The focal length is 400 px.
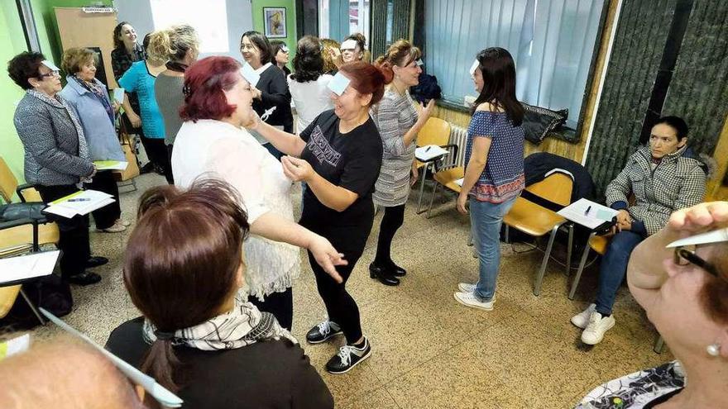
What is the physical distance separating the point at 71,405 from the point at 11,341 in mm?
177

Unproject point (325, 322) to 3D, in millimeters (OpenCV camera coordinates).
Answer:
(-217, 667, 2281)

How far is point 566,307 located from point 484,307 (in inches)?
21.6

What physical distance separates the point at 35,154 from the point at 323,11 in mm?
5432

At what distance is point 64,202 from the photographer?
238cm

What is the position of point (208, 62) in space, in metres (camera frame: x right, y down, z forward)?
(-0.55, -0.50, 1.43)

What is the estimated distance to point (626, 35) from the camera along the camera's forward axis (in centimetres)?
262

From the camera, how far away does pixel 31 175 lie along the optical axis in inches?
97.7

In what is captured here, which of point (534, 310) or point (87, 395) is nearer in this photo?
point (87, 395)

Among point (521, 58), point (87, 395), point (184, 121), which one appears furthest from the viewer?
point (521, 58)

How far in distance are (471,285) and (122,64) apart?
157 inches

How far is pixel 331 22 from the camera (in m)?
6.68

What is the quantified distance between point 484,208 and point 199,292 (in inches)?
70.5

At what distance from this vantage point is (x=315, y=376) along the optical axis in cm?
87

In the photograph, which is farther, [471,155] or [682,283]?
[471,155]

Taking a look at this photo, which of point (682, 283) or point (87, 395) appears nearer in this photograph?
point (87, 395)

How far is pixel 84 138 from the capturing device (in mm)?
2676

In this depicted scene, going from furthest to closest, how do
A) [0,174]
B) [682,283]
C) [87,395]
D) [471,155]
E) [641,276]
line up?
1. [0,174]
2. [471,155]
3. [641,276]
4. [682,283]
5. [87,395]

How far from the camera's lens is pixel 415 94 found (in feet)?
14.7

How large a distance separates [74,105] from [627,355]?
3820 millimetres

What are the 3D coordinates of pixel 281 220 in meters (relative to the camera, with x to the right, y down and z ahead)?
(-0.27, 0.05, 1.31)

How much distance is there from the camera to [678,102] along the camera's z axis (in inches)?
97.6

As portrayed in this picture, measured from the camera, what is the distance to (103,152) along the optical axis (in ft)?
9.68
